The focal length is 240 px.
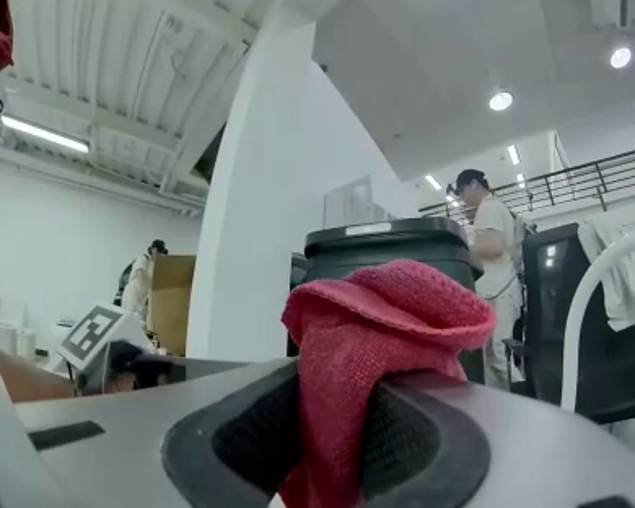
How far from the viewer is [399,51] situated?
300.7 cm

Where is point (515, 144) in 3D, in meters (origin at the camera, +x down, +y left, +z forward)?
(-2.443, -4.471, 4.271)

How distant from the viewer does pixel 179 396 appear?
0.067 m

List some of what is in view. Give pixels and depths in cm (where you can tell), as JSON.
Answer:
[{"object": "cloth", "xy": [368, 326], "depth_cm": 9.0}, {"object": "black chair", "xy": [604, 326]}, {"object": "black bin", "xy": [386, 253], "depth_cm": 68.4}]

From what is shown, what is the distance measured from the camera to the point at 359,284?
0.327ft

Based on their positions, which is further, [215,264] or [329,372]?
[215,264]

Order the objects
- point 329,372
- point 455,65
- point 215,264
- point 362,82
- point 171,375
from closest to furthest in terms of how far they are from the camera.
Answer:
point 329,372, point 171,375, point 215,264, point 455,65, point 362,82

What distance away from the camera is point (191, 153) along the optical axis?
2702 mm

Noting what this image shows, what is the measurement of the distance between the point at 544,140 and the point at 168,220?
25.036 feet

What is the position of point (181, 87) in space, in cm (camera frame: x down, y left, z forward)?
(-163.6, 138.7, 198.9)

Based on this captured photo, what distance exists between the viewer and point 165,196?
11.554 feet

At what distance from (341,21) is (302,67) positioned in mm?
3017

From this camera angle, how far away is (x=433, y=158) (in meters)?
5.175

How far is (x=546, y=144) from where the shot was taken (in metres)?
3.790

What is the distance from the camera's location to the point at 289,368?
3.77 inches

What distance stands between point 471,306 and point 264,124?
2.986 feet

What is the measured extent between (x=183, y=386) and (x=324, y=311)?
5.8cm

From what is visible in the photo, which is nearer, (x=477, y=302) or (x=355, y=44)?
(x=477, y=302)
